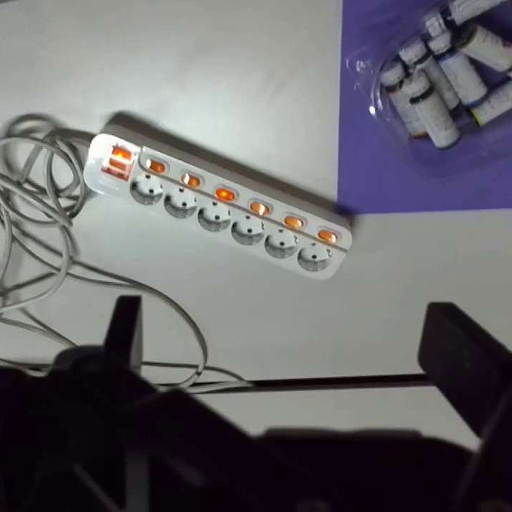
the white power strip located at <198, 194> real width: 8.4 centimeters
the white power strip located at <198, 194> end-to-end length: 31.3 centimeters
